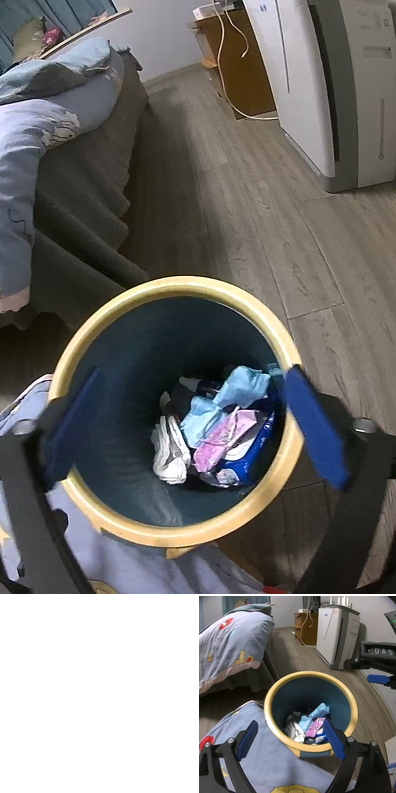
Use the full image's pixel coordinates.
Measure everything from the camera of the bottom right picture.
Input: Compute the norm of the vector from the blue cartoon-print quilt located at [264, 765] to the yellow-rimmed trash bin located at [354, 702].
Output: Straight line: 11.5 inches.
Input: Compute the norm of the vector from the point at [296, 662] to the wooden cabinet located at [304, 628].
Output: Straight line: 23.3 inches.
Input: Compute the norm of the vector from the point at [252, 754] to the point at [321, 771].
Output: Straight line: 6.6 inches.
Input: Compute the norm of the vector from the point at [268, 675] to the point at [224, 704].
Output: Straight line: 16.8 inches.
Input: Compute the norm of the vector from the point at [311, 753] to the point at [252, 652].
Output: Straight line: 11.6 inches.
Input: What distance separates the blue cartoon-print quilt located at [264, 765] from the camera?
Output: The depth is 6.1 inches.
